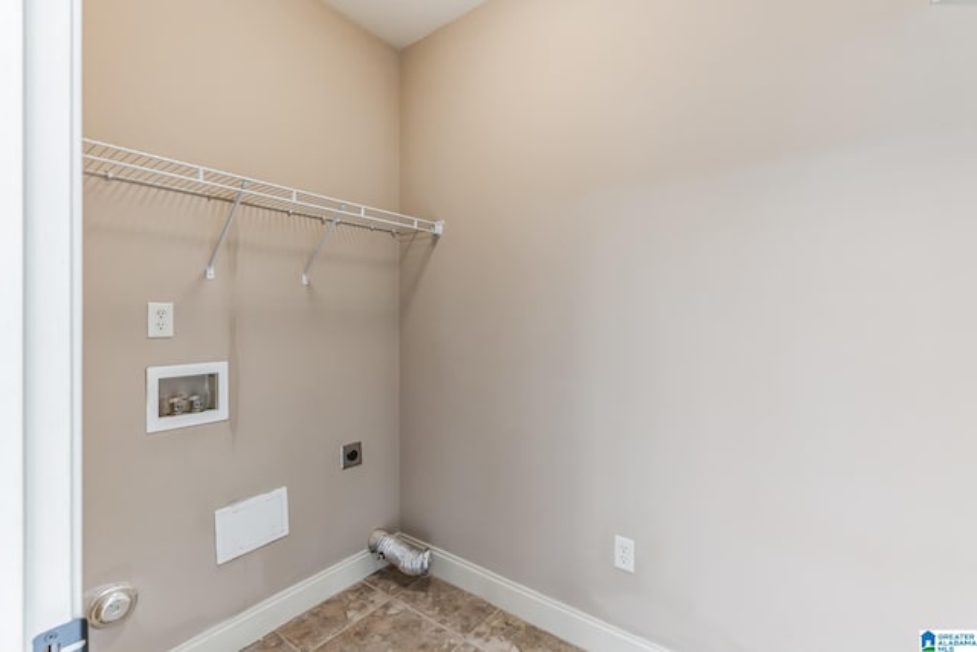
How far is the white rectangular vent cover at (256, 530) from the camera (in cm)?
173.3
